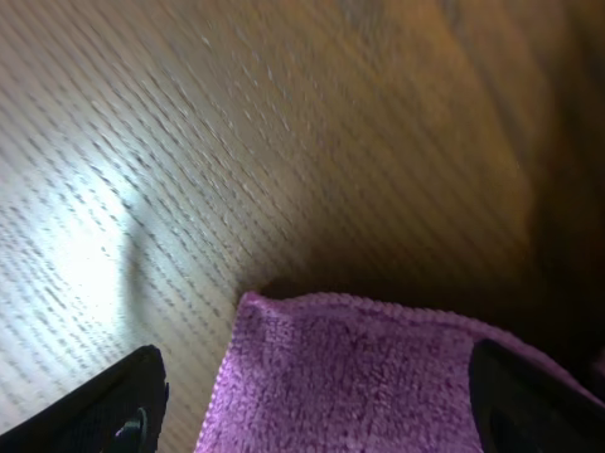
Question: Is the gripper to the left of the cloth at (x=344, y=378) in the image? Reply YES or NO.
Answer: YES

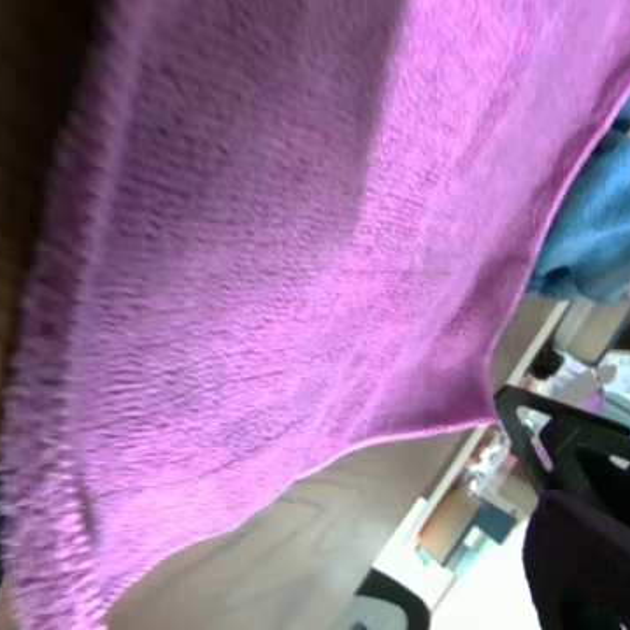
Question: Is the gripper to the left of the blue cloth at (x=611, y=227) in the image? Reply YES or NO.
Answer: YES

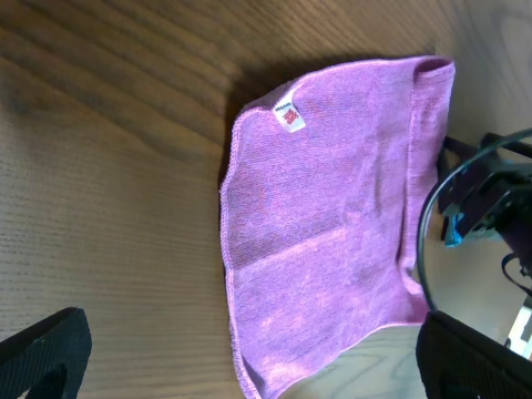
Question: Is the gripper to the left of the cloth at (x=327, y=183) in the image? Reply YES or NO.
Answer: YES

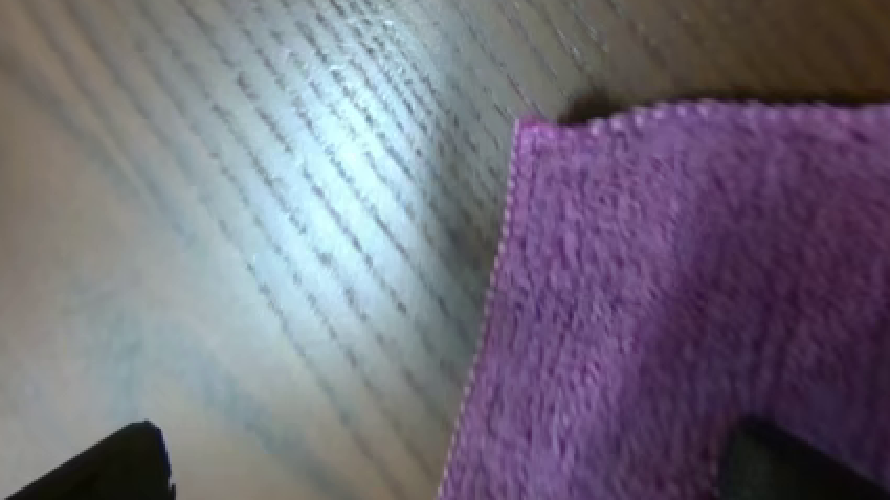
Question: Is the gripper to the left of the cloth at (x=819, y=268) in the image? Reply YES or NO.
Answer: YES

